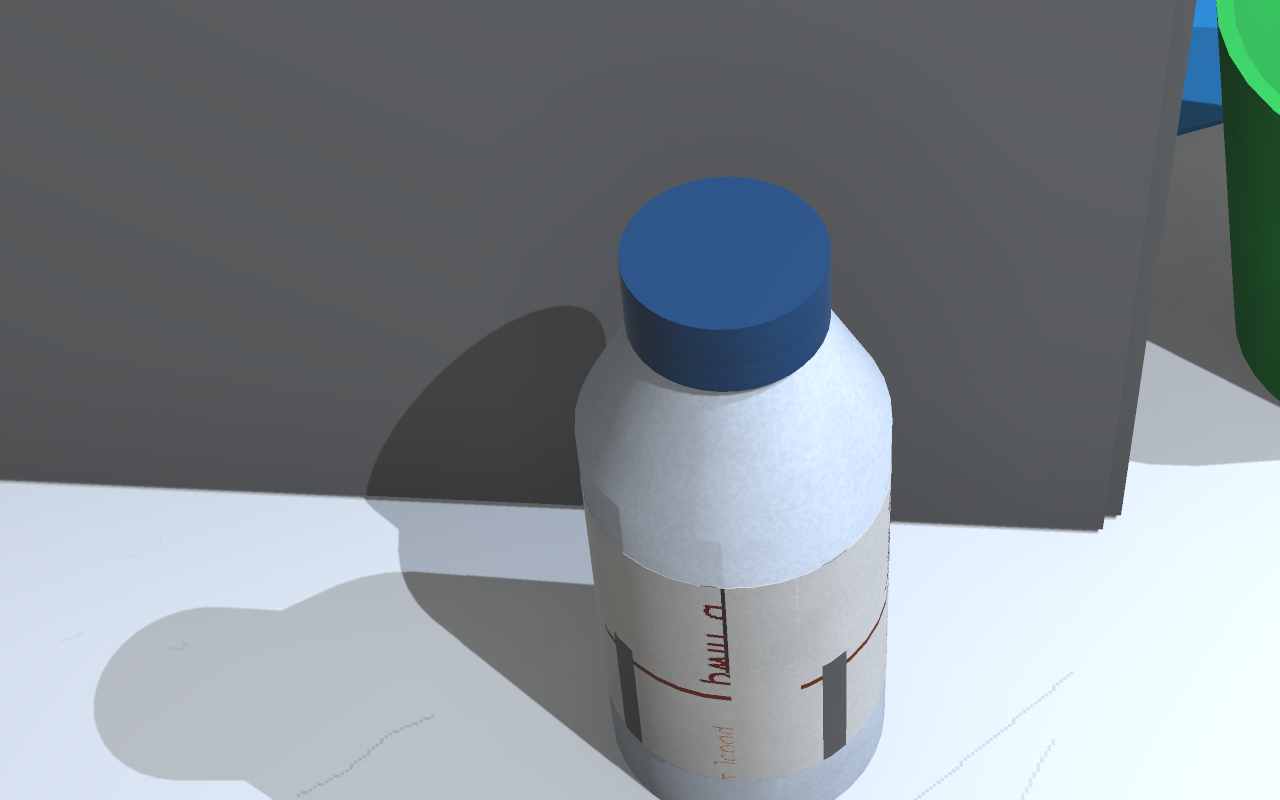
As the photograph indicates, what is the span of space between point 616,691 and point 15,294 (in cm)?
12.9

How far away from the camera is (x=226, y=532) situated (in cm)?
45.5

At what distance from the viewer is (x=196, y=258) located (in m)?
0.41

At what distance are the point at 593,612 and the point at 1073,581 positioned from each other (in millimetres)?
88

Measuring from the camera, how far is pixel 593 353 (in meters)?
0.42

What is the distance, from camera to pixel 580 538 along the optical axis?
0.45 m

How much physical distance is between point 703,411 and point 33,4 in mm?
126

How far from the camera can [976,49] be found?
0.36 m

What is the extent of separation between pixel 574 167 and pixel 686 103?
2.4cm

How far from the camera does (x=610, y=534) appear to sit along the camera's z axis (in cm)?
36.0

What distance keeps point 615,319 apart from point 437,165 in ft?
0.15

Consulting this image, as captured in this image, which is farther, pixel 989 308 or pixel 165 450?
pixel 165 450

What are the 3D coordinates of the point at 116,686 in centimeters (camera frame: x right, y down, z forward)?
(-9.6, 5.2, 43.4)

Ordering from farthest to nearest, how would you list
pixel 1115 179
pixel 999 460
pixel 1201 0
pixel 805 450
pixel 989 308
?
pixel 1201 0 → pixel 999 460 → pixel 989 308 → pixel 1115 179 → pixel 805 450

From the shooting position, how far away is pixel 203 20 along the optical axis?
0.37 metres

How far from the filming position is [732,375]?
33.1 cm

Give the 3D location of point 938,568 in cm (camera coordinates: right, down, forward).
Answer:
(5.5, 3.1, 43.9)

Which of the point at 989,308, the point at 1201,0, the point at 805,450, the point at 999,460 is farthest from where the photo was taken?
the point at 1201,0

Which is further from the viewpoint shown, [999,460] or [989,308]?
[999,460]

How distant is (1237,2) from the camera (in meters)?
0.42

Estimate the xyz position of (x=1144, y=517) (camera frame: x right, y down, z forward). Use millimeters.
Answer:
(94, 22, 444)

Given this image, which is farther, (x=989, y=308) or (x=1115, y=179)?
(x=989, y=308)
